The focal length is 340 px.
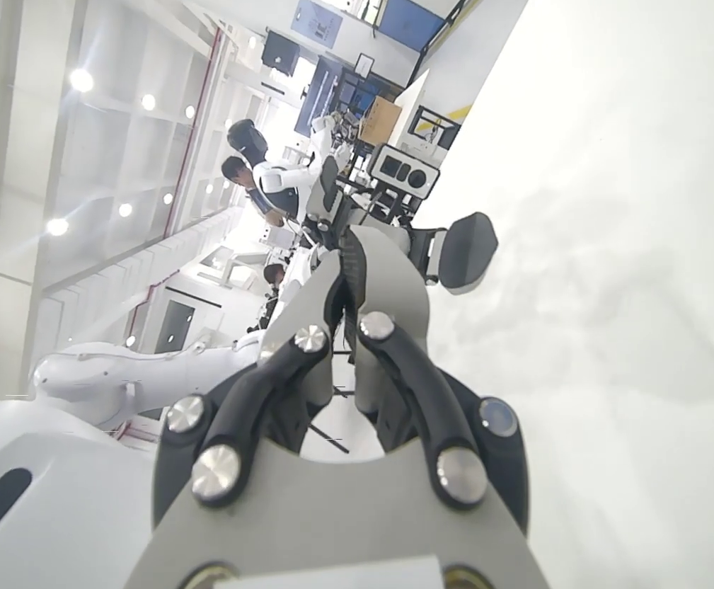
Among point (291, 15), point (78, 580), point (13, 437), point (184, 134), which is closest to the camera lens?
point (78, 580)

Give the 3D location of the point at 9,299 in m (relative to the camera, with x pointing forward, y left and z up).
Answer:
(3.292, 3.683, -0.034)

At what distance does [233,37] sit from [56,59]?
8.553 ft

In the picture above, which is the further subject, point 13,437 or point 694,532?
point 13,437

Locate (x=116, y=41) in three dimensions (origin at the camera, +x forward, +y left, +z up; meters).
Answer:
(3.171, 2.704, 2.853)

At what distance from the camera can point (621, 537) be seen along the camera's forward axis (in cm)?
17.8

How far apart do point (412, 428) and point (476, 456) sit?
0.57 inches

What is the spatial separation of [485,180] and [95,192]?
16.325 feet

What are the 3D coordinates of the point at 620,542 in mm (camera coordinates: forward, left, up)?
(177, -131, -121)

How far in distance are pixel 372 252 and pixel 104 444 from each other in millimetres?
435

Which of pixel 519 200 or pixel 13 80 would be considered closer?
pixel 519 200

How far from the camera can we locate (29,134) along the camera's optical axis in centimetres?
278.4

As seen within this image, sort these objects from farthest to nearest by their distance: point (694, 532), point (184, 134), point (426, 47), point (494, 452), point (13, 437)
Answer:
point (184, 134)
point (426, 47)
point (13, 437)
point (694, 532)
point (494, 452)

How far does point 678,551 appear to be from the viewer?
156 mm

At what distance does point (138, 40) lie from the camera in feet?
11.119

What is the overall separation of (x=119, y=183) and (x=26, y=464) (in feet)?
16.363

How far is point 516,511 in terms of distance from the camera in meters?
0.063

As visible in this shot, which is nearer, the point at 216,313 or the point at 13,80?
the point at 13,80

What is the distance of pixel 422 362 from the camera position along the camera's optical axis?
80 mm

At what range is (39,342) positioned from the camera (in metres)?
3.851

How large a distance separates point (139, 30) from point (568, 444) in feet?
17.260

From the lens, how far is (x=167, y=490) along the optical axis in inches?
2.58

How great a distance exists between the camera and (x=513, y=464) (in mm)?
68
